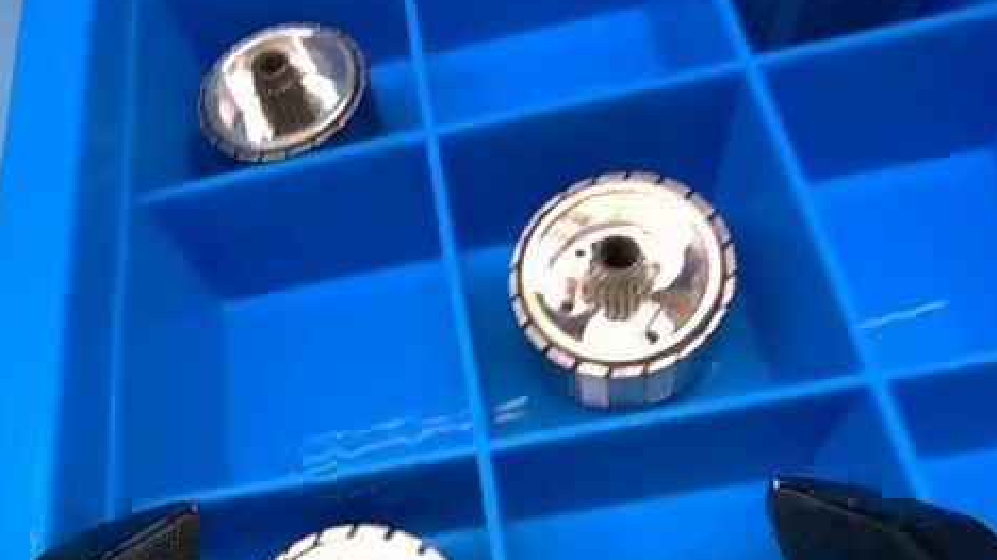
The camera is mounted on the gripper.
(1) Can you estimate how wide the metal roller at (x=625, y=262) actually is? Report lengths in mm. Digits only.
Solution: 38
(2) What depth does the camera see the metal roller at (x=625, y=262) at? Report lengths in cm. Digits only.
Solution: 14.6
